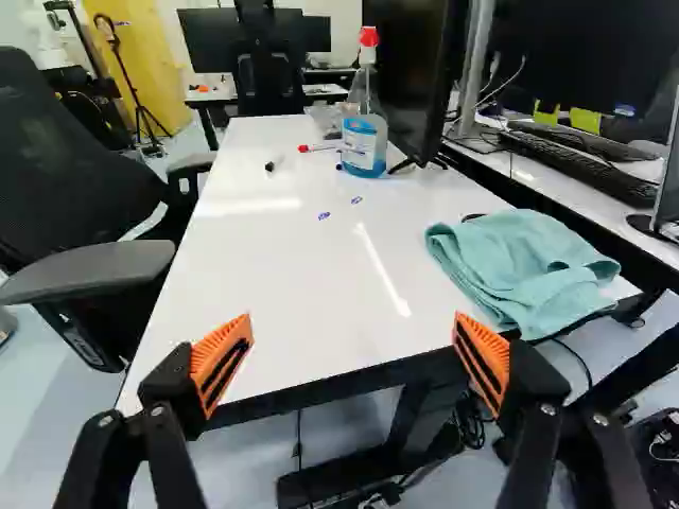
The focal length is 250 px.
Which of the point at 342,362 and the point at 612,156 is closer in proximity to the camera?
the point at 342,362

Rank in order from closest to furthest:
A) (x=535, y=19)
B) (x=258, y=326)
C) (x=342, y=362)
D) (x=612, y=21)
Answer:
(x=342, y=362) < (x=258, y=326) < (x=612, y=21) < (x=535, y=19)

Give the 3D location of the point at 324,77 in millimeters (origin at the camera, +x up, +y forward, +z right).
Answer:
(2864, 3851, -381)

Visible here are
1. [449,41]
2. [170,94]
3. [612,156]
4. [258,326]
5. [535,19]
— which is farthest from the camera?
[170,94]

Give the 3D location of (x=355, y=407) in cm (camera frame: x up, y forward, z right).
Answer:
(-52.1, 92.3, 2.5)

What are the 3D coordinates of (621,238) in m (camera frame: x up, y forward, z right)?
(0.044, 0.402, 0.443)

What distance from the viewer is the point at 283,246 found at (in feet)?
1.22

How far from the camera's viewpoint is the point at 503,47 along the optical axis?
2.200ft

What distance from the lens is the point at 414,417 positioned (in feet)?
1.59

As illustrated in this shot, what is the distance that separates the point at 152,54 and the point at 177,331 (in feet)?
16.82

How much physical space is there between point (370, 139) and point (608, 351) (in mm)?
1440

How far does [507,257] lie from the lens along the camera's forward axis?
33.2 cm

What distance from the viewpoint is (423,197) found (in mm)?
515

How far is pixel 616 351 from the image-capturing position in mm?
1127

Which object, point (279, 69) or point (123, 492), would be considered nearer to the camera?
point (123, 492)

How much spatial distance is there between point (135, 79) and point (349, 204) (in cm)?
486.3

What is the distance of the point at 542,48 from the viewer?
583mm

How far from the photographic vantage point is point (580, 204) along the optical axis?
0.49 m

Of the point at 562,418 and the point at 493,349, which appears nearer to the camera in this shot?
the point at 562,418

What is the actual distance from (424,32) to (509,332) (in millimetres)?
504

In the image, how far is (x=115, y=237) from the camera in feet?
1.94

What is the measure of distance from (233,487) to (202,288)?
81.0 cm

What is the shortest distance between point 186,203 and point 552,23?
1044mm
